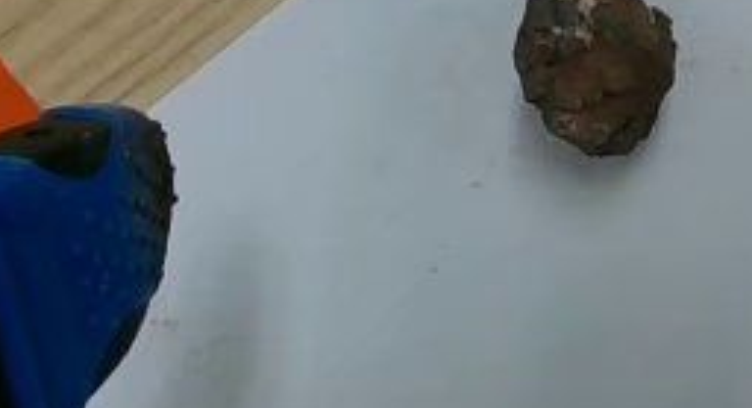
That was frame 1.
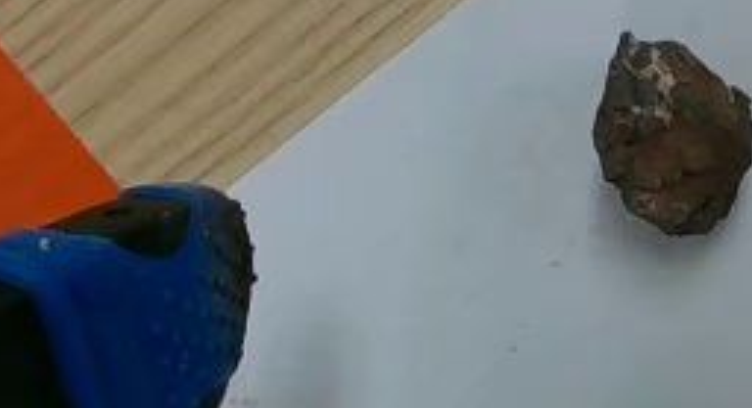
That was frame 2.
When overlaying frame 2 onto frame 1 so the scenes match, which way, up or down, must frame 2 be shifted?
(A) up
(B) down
A
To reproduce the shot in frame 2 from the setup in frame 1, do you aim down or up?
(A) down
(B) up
B
